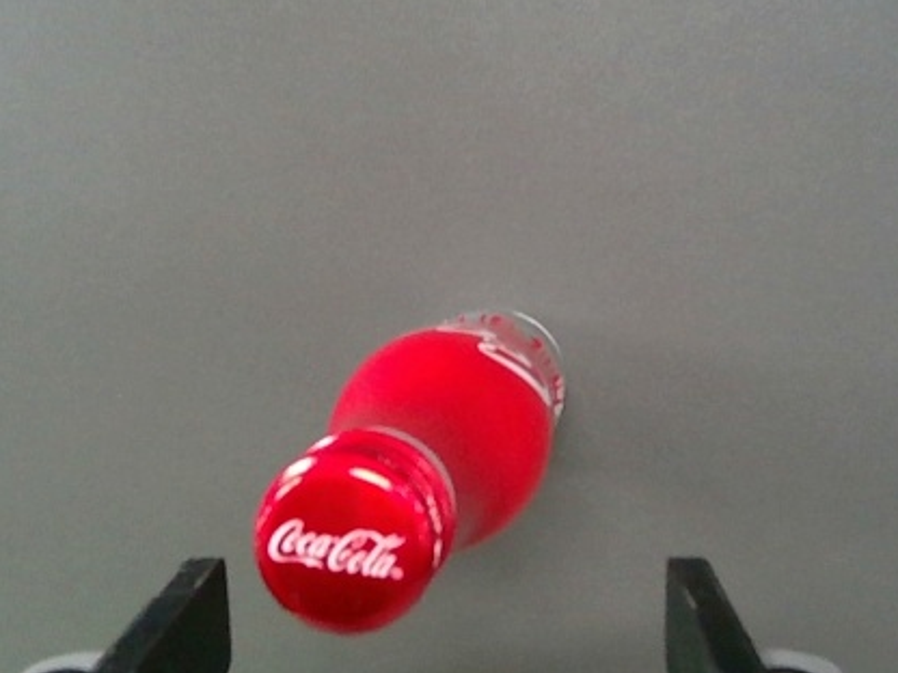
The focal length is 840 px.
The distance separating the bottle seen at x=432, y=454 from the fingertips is 32 mm.
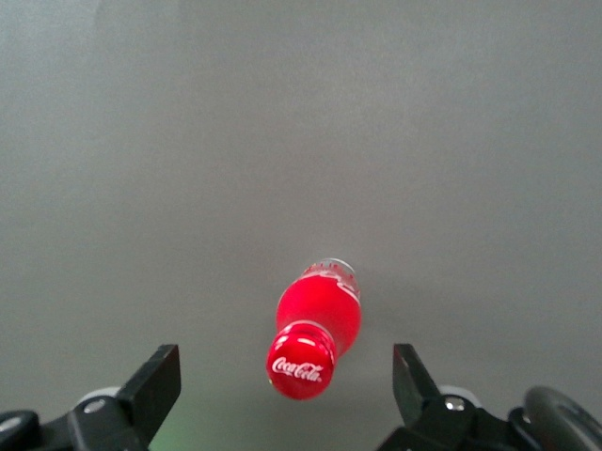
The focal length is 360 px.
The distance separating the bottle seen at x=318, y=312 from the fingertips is 38 mm.
